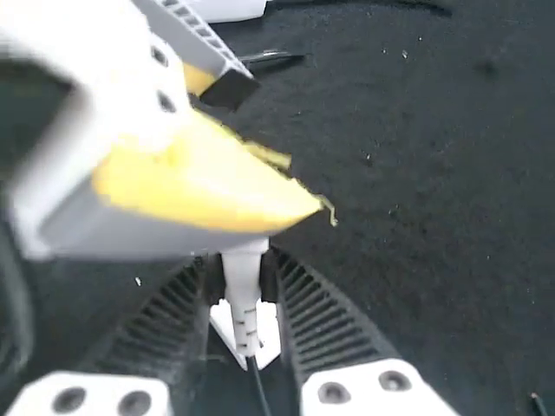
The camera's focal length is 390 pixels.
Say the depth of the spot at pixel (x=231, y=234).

7.9 centimetres

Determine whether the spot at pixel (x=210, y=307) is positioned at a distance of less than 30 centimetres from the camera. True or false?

true

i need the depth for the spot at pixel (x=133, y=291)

17.3 centimetres

